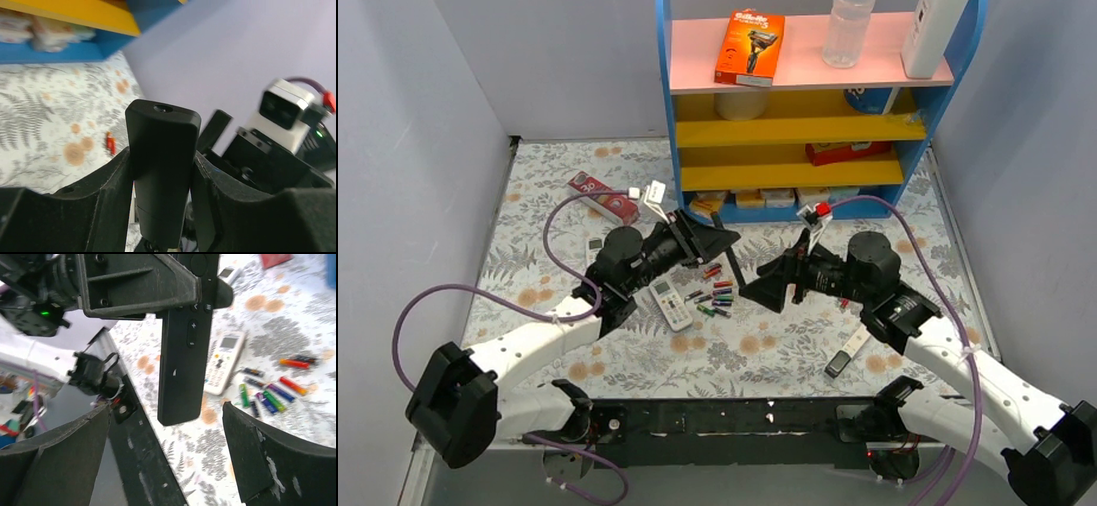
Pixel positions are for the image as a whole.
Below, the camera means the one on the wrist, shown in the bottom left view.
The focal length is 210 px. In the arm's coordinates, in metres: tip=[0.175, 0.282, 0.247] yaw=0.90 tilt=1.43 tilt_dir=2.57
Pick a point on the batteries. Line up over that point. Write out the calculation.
Batteries: pixel (275, 401)
Going straight down, the gripper lands at: (176, 414)
Gap right in the image ≈ 0.053 m
Gap up in the image ≈ 0.076 m
Image right, in the arm's axes = (cos(yaw), sin(yaw)) = (cos(0.90), sin(0.90)) = (0.622, 0.783)
Image up, in the arm's axes = (-sin(yaw), cos(yaw)) = (-0.783, 0.622)
Move = gap right × image right + gap up × image up = 0.053 × (0.622, 0.783) + 0.076 × (-0.783, 0.622) = (-0.027, 0.089) m
Target = tip + move = (0.175, 0.282) + (-0.027, 0.089) = (0.148, 0.371) m
Length of the move = √((-0.027)² + 0.089²) = 0.093 m
Lined up to begin with (within 0.02 m)? 0.093 ≥ 0.02, so no
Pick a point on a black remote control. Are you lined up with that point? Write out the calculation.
Black remote control: pixel (186, 353)
Going straight down, the gripper lands at: (176, 414)
Gap right in the image ≈ 0.024 m
Gap up in the image ≈ 0.033 m
Image right, in the arm's axes = (cos(yaw), sin(yaw)) = (cos(0.90), sin(0.90)) = (0.622, 0.783)
Image up, in the arm's axes = (-sin(yaw), cos(yaw)) = (-0.783, 0.622)
Move = gap right × image right + gap up × image up = 0.024 × (0.622, 0.783) + 0.033 × (-0.783, 0.622) = (-0.011, 0.039) m
Target = tip + move = (0.175, 0.282) + (-0.011, 0.039) = (0.164, 0.321) m
Length of the move = √((-0.011)² + 0.039²) = 0.041 m
Lined up (within 0.02 m)? 0.041 ≥ 0.02, so no
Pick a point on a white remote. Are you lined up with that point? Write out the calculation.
White remote: pixel (225, 361)
Going straight down, the gripper lands at: (176, 414)
Gap right in the image ≈ -0.009 m (measured in the arm's xy plane; from this camera angle, the point appears right of the landing spot)
Gap up in the image ≈ 0.167 m
Image right, in the arm's axes = (cos(yaw), sin(yaw)) = (cos(0.90), sin(0.90)) = (0.622, 0.783)
Image up, in the arm's axes = (-sin(yaw), cos(yaw)) = (-0.783, 0.622)
Move = gap right × image right + gap up × image up = -0.009 × (0.622, 0.783) + 0.167 × (-0.783, 0.622) = (-0.136, 0.097) m
Target = tip + move = (0.175, 0.282) + (-0.136, 0.097) = (0.039, 0.379) m
Length of the move = √((-0.136)² + 0.097²) = 0.167 m
Lined up (within 0.02 m)? 0.167 ≥ 0.02, so no
